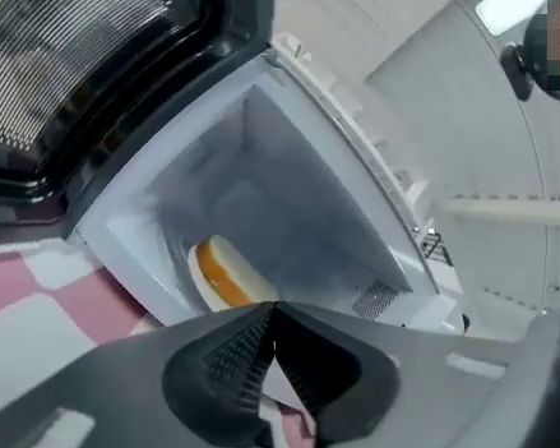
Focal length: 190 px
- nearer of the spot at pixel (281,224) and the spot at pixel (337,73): the spot at pixel (281,224)
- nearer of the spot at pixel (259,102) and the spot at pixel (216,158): the spot at pixel (259,102)
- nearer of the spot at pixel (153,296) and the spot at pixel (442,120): the spot at pixel (153,296)
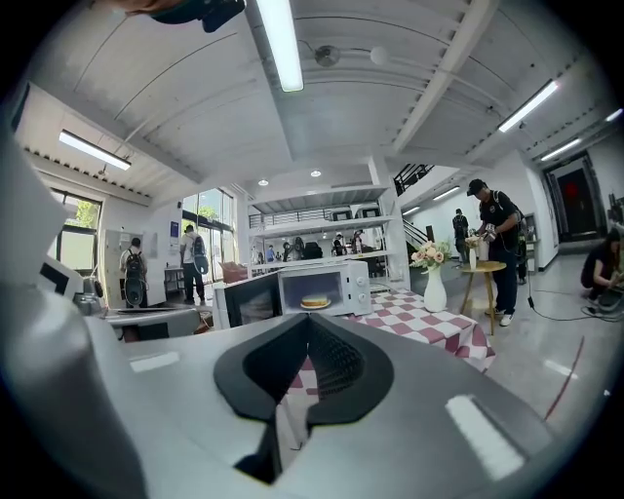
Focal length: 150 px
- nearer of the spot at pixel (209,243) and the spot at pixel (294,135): the spot at pixel (294,135)
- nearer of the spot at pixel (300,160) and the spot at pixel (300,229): the spot at pixel (300,229)
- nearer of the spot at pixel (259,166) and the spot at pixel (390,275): the spot at pixel (390,275)
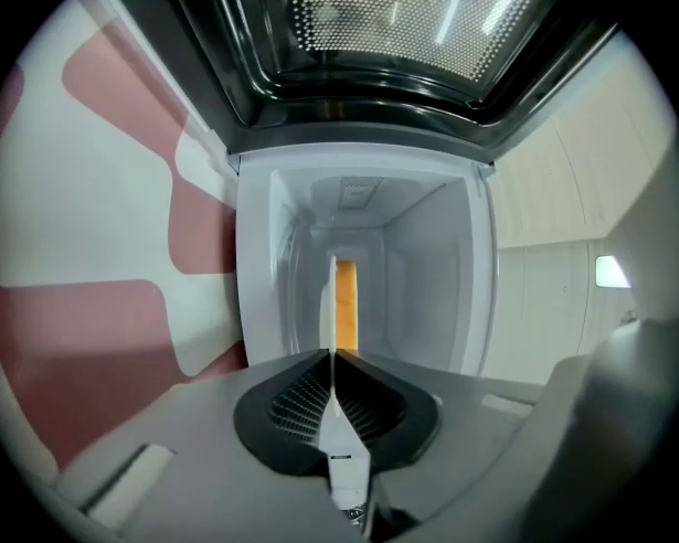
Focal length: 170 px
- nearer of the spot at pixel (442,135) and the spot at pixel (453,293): the spot at pixel (442,135)
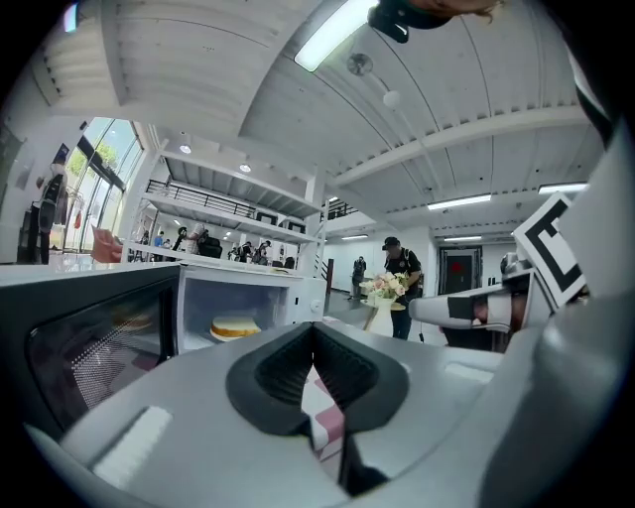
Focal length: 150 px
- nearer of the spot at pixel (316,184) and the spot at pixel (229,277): the spot at pixel (229,277)
